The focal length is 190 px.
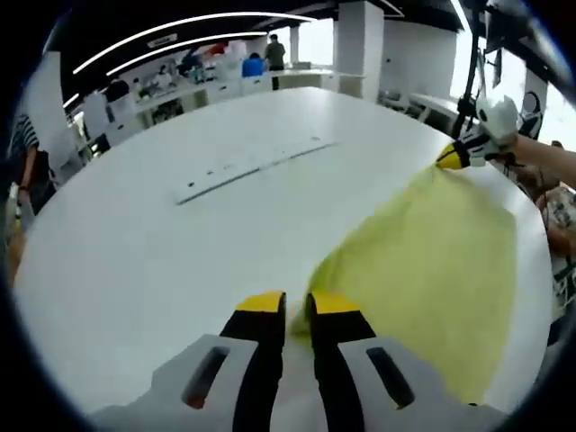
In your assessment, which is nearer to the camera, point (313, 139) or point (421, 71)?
point (313, 139)

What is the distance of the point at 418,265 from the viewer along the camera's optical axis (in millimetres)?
151

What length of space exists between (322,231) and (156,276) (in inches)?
6.98

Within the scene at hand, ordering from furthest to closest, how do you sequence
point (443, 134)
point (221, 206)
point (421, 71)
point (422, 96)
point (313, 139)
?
point (421, 71), point (422, 96), point (443, 134), point (313, 139), point (221, 206)

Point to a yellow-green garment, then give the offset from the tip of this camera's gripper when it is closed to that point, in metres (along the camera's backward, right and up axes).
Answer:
[423, 270], offset (-0.022, 0.123, -0.005)

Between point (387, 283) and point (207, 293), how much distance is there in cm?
15.4

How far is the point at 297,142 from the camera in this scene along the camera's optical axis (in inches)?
12.96

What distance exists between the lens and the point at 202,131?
0.406 meters

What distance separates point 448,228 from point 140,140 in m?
0.789

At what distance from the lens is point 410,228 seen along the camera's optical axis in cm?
18.4

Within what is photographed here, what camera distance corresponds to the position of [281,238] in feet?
0.598

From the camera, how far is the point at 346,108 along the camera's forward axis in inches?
20.74

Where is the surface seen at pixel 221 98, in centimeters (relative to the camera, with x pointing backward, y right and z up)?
(-167.8, -80.0, 122.3)

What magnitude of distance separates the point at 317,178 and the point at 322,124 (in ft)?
0.725

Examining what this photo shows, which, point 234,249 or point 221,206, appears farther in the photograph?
point 221,206

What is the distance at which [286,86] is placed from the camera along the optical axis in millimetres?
2722

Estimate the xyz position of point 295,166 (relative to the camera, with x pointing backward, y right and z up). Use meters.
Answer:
(-0.275, -0.001, 0.068)

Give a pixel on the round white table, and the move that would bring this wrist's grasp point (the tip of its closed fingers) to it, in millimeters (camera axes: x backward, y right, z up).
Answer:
(162,252), offset (-41, -141, 7)

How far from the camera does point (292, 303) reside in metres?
0.136
